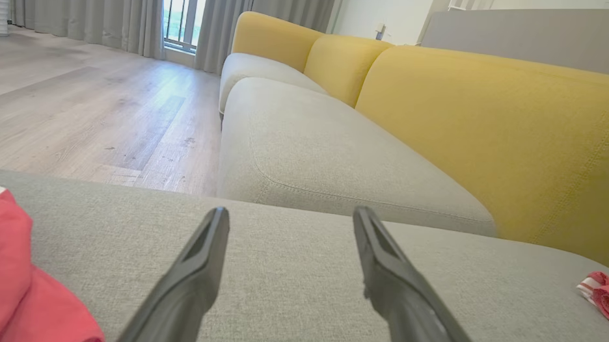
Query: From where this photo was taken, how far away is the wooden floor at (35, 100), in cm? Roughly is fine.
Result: 137 cm
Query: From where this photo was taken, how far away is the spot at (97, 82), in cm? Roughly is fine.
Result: 191 cm
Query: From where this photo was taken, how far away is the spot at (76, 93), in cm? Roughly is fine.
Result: 162 cm
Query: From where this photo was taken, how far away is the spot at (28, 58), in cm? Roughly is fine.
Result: 197 cm
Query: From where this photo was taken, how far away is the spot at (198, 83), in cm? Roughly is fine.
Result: 268 cm
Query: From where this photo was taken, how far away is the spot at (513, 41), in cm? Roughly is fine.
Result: 121 cm
